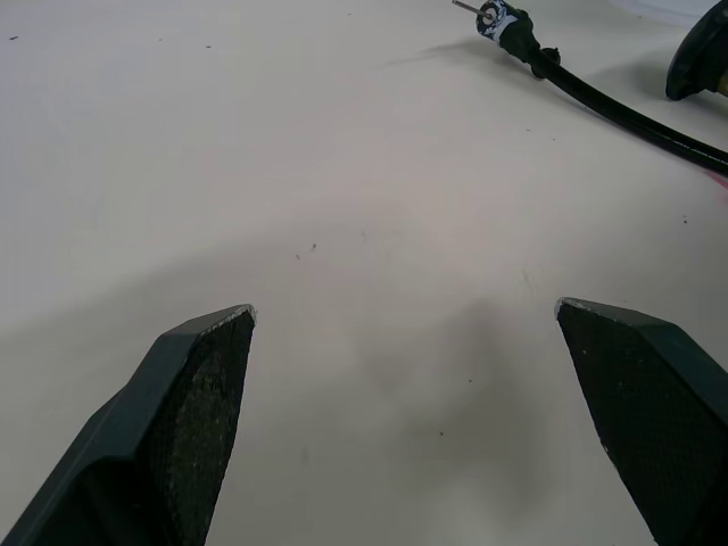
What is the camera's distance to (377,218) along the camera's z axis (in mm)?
157

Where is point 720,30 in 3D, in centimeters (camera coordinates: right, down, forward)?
(14.0, -9.4, 17.0)

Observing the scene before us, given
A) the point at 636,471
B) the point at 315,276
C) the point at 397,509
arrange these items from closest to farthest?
1. the point at 636,471
2. the point at 397,509
3. the point at 315,276

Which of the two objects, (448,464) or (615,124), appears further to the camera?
(615,124)

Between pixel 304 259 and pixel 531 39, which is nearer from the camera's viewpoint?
pixel 304 259

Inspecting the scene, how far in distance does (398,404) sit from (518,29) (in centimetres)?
17.7

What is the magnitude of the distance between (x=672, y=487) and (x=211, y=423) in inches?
2.87

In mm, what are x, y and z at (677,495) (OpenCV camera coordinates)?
(47, 33, 64)

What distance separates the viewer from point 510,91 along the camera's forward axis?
0.660 feet

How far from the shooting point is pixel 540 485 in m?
0.102

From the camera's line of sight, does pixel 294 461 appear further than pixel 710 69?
No

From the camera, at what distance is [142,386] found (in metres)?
0.062

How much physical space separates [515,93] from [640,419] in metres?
0.168

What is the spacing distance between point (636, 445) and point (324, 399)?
2.83 inches

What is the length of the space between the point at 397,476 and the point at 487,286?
64 millimetres

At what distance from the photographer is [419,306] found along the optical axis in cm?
13.6

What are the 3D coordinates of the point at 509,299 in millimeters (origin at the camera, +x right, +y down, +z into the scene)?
(45, 9, 136)

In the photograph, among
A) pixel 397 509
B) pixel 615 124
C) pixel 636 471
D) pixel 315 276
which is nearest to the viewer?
pixel 636 471

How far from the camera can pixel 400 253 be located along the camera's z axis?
0.486 ft

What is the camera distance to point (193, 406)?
67 millimetres

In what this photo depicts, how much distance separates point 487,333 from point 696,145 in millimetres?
124

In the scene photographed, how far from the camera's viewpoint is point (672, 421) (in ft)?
0.212

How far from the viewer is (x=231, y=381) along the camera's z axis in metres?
0.087
